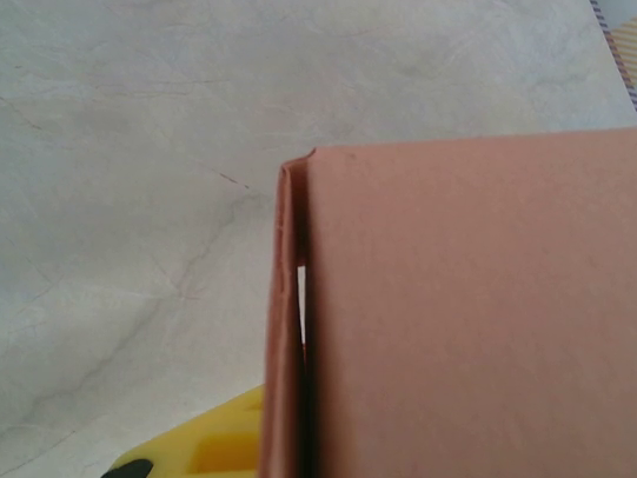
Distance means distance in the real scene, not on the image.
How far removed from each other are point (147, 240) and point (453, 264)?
0.183m

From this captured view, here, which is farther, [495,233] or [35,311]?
[35,311]

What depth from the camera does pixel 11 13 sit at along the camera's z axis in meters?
0.210

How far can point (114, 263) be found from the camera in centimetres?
20.6

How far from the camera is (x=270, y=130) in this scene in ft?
0.893

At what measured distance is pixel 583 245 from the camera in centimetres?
6.3

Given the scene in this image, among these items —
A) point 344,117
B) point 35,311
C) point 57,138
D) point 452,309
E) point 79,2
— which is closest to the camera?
point 452,309

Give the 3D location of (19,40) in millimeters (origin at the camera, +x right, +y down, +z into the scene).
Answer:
(-138, -92, 209)

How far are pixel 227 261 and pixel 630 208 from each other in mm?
193

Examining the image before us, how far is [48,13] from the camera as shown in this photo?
219 millimetres

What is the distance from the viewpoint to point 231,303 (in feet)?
0.757

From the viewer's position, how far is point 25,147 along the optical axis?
19.8 centimetres

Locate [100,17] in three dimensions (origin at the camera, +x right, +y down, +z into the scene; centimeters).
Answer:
(-11.2, -11.4, 23.3)

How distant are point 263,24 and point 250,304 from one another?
0.179 m

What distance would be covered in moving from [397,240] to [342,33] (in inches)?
11.96

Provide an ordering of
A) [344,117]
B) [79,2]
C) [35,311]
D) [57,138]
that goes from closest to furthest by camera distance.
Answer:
1. [35,311]
2. [57,138]
3. [79,2]
4. [344,117]

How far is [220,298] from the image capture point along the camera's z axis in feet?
0.750

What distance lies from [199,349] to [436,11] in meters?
0.354

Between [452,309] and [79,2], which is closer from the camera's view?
[452,309]

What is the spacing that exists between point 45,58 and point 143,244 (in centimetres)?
9.9

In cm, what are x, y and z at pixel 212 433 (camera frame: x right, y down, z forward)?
(-1.6, 2.9, 6.9)

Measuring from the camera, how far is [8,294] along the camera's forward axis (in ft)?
0.594

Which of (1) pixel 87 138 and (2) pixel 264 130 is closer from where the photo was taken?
(1) pixel 87 138
